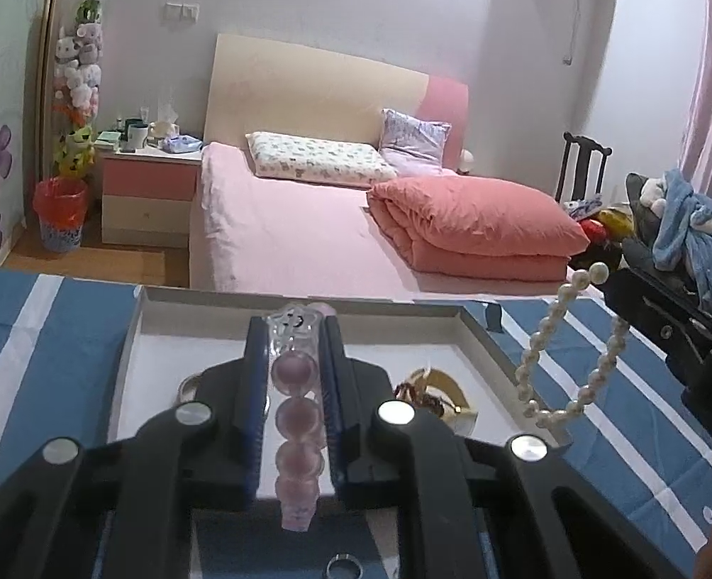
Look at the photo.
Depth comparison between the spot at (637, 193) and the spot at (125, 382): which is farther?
the spot at (637, 193)
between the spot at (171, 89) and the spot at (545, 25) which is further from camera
the spot at (545, 25)
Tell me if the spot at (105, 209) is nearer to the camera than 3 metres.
yes
